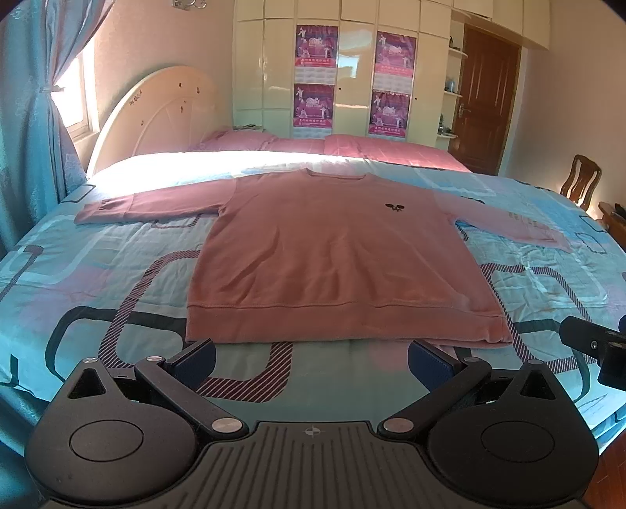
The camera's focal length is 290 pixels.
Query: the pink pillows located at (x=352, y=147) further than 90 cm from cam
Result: Yes
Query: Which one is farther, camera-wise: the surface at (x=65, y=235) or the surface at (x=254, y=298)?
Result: The surface at (x=65, y=235)
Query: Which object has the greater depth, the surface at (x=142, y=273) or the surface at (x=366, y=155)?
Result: The surface at (x=366, y=155)
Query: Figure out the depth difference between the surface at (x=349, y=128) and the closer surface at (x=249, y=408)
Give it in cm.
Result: 241.0 cm
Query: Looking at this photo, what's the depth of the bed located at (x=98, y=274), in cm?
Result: 43.9 cm
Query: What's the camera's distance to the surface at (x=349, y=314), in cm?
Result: 40.2 cm
